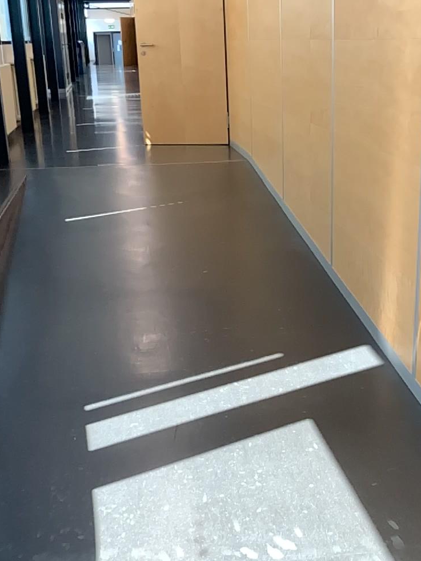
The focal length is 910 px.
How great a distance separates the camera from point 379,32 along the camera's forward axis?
428cm

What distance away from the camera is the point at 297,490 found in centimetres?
327

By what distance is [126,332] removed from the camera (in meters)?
4.76

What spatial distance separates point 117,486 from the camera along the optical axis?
3.34 metres

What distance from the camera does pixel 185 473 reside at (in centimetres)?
342

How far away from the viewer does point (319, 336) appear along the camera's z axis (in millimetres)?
4651

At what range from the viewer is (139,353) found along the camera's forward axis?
449 centimetres

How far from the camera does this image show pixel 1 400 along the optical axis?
405 cm

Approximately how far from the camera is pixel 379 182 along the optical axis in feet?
14.2
